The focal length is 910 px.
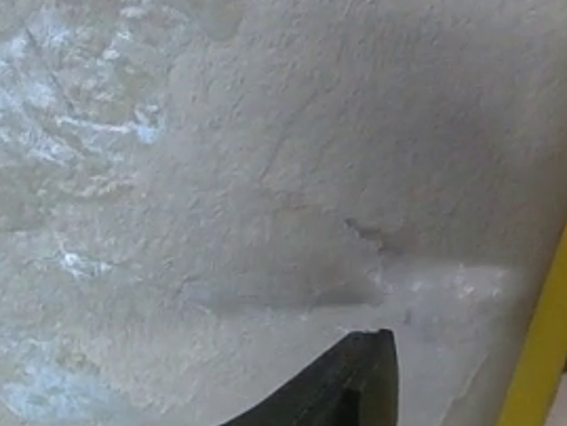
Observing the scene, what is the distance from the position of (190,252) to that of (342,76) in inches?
1.54

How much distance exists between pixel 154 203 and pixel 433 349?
0.055m

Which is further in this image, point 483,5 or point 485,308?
point 485,308

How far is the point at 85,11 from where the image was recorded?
146mm

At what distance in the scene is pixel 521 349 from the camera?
0.167 meters

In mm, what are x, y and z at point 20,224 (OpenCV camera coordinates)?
(-40, 2, 160)

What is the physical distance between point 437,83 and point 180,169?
0.044m

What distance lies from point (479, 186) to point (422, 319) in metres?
0.027

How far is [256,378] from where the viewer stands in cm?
17.0

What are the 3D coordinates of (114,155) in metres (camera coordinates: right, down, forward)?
(-0.025, -0.009, 0.155)

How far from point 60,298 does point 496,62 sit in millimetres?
82

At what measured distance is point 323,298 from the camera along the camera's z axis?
16.4 centimetres

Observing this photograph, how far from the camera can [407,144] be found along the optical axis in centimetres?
15.2

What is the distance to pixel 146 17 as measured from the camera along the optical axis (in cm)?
14.6

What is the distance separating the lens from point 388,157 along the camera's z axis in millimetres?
153

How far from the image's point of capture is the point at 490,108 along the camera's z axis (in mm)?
149

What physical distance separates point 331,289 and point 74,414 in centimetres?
4.9

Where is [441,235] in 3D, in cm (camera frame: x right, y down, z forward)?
(2.8, 0.4, 15.9)

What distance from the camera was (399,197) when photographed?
0.512 ft
